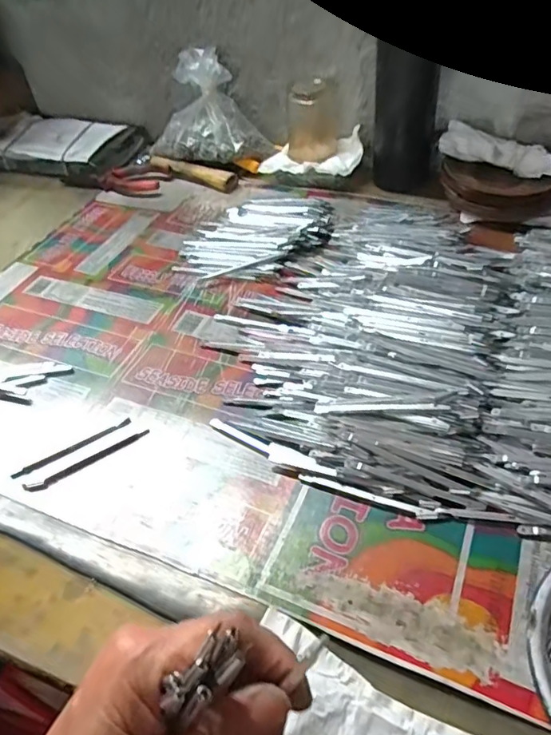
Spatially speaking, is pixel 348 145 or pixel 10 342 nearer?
pixel 10 342

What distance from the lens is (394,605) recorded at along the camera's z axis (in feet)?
0.989

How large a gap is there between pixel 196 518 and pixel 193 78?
530 mm

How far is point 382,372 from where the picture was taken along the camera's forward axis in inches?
15.09

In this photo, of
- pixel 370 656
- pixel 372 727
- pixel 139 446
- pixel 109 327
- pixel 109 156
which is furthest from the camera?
pixel 109 156

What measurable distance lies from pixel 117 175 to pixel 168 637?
0.607m

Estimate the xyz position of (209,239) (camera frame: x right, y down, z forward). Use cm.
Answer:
(-6.9, -13.4, 56.1)

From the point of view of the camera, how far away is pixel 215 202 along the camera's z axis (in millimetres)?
642

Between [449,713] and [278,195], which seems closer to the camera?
[449,713]

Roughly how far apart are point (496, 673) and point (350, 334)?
23.7cm

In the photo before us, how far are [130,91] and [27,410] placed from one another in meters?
0.526

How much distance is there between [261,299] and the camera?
0.498 meters

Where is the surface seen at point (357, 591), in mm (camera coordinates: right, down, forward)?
(47, 129, 308)

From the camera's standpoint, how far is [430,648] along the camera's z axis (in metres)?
0.282

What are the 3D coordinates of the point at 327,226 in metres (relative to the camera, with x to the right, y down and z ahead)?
(0.054, -0.146, 0.557)

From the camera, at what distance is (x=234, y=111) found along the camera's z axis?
0.657 m

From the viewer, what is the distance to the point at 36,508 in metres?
0.366

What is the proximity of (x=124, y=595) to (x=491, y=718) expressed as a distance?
0.208 meters

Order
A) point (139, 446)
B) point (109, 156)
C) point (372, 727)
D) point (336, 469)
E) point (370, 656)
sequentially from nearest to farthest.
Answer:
1. point (372, 727)
2. point (370, 656)
3. point (336, 469)
4. point (139, 446)
5. point (109, 156)

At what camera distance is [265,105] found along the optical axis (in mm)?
681

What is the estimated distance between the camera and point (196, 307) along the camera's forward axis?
19.92 inches

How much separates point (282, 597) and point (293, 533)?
0.041 metres
